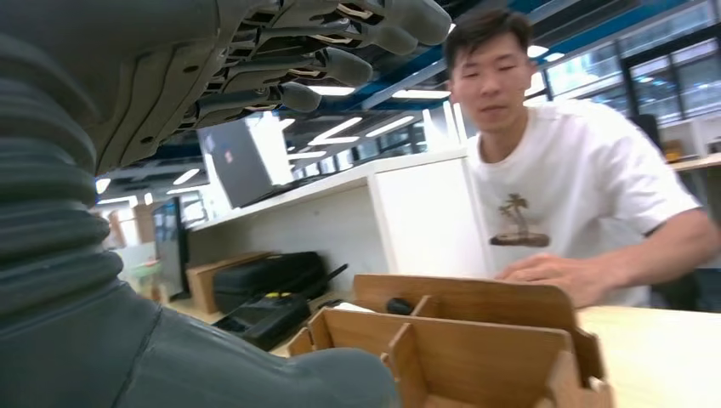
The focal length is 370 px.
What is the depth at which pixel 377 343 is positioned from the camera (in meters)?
0.244

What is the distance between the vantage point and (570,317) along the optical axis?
169 mm

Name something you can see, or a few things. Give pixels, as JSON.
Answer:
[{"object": "box", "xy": [459, 340]}]

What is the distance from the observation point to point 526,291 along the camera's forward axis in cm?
18.4
